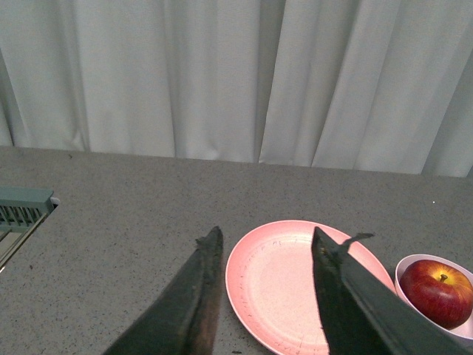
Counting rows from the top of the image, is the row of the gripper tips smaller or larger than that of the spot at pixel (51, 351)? Smaller
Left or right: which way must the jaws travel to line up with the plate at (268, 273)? Right
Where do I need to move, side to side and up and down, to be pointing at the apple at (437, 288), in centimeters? Right: 23 cm; down: 22 cm
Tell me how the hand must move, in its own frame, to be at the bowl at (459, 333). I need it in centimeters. Right: 26 cm; down: 26 cm; forward: 13 cm
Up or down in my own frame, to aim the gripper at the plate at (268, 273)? Down
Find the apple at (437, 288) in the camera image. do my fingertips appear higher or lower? Higher
